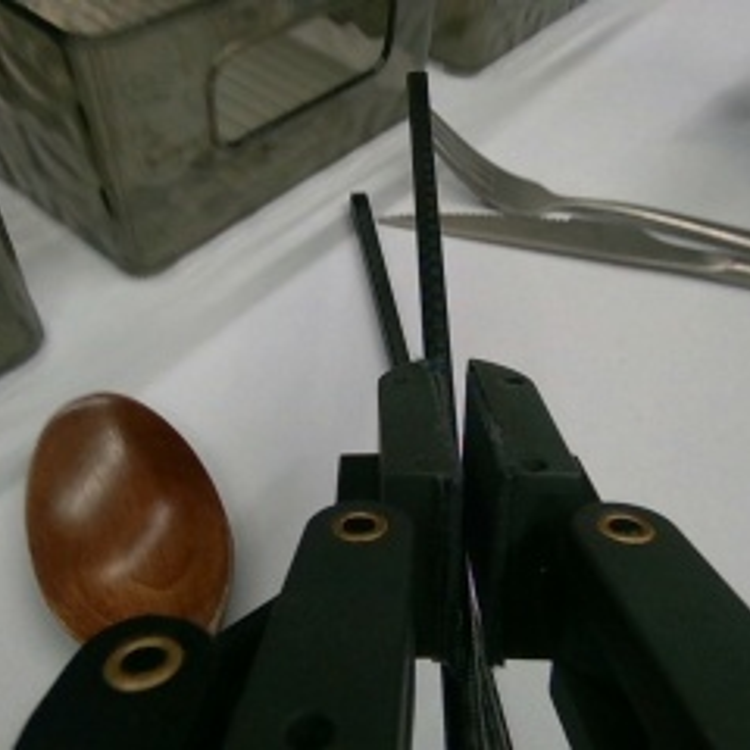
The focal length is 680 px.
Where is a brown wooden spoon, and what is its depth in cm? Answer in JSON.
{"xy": [126, 517], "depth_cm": 15.4}
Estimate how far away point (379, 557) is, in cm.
6.5
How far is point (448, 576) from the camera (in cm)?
8.0
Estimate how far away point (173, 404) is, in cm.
19.0
